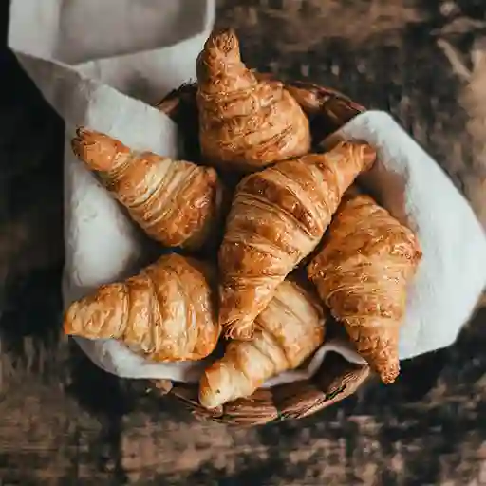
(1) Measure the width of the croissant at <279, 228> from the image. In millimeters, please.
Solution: That'd be about 56 mm.
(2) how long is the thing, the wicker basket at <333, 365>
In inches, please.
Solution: I'd put the wicker basket at <333, 365> at 8 in.
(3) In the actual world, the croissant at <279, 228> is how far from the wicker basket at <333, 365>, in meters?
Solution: It comes to 0.11 m.
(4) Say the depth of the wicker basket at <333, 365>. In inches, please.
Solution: It's about 31 in away.
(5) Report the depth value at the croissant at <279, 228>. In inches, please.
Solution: I'd say 29 in.
